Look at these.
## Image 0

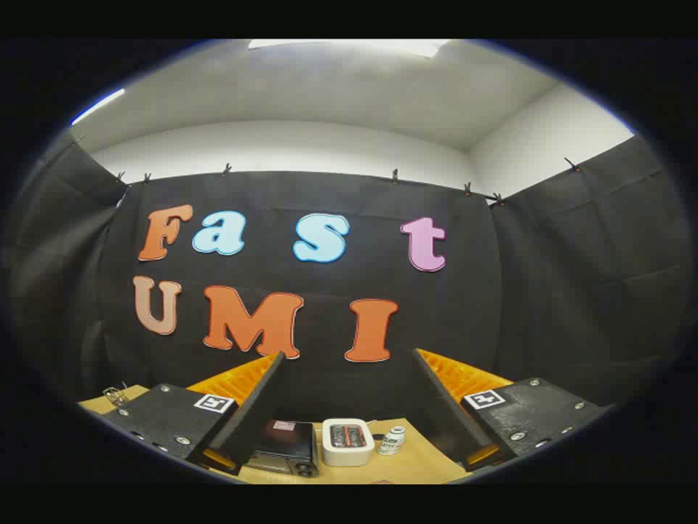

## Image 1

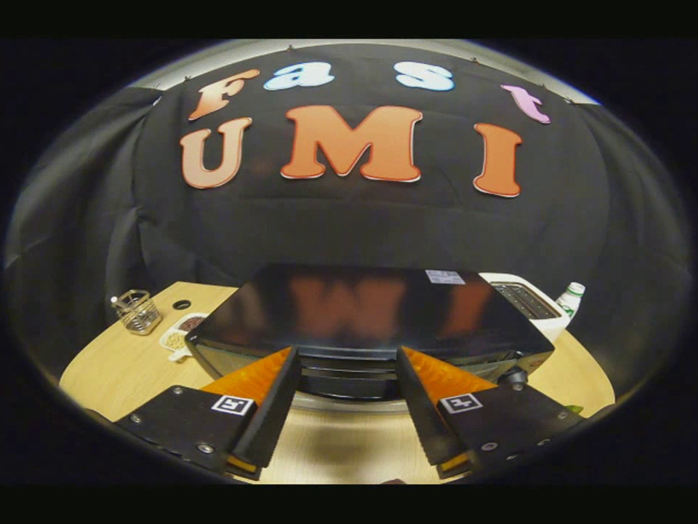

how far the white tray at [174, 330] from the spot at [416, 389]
About 0.620 m

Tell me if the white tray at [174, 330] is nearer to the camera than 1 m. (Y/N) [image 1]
Y

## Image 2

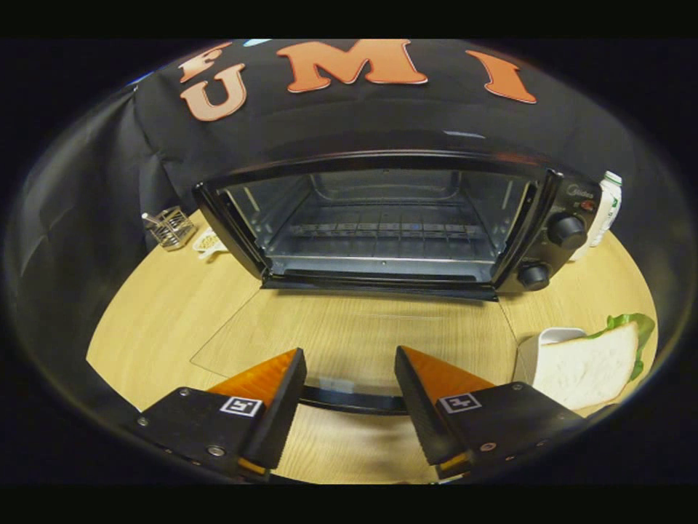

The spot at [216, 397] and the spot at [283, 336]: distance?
About 0.202 m

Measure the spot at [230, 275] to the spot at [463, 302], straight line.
About 0.370 m

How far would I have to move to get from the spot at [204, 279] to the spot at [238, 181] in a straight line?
About 0.301 m

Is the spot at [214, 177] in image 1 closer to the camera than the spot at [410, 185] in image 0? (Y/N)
Y

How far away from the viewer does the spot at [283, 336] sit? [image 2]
About 0.265 m

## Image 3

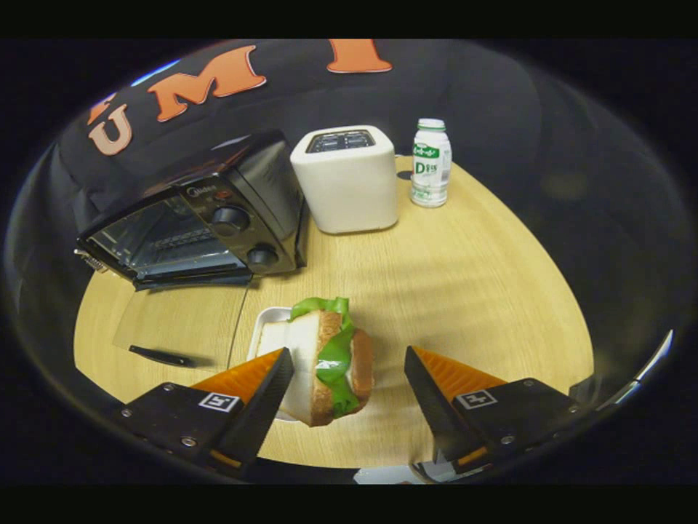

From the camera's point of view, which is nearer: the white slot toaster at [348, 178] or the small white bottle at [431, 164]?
The white slot toaster

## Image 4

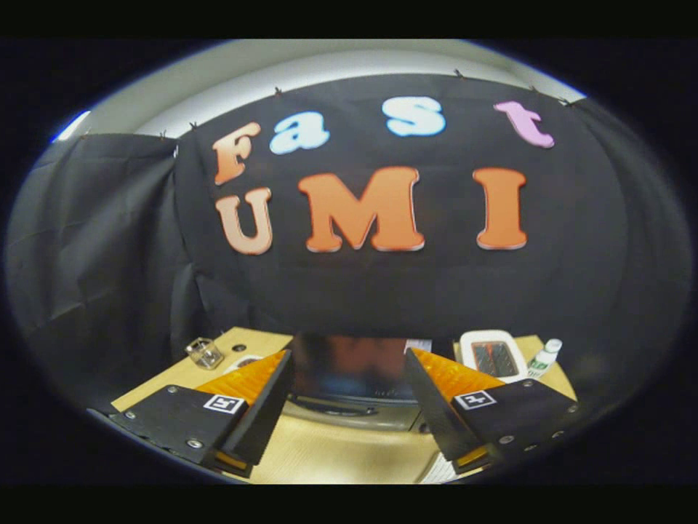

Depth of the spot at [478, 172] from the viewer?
About 0.576 m

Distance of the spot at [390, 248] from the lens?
About 0.707 m

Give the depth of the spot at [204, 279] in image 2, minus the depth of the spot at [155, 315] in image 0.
-0.320 m

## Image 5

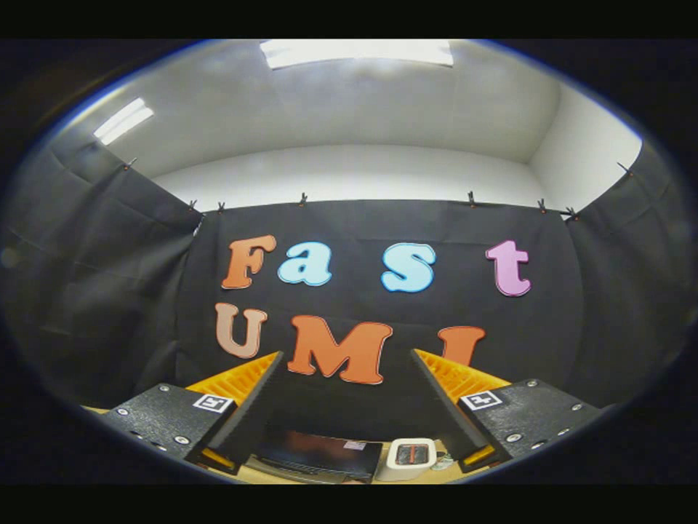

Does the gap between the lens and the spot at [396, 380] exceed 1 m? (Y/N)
N

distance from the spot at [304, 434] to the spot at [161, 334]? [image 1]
About 0.475 m

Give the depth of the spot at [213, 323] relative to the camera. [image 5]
About 0.980 m

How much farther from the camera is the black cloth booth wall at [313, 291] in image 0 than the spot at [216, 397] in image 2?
0.753 m

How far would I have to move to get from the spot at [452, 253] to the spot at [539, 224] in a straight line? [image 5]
About 0.532 m

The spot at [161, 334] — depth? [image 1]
About 0.447 m

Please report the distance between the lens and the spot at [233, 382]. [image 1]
About 0.093 m

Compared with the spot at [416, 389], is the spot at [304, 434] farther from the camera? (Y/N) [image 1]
Y

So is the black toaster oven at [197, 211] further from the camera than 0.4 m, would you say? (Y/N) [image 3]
N

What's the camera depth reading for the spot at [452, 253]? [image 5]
About 0.859 m

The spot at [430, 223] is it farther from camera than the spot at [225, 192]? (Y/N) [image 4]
N

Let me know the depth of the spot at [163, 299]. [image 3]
About 0.333 m

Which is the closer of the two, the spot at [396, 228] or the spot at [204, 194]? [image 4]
The spot at [396, 228]

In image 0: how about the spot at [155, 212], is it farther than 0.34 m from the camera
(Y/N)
Y

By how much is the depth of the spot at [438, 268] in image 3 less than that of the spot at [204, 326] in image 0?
0.446 m

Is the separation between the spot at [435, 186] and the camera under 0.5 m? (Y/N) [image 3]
Y

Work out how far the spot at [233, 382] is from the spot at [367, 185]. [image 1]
About 0.604 m

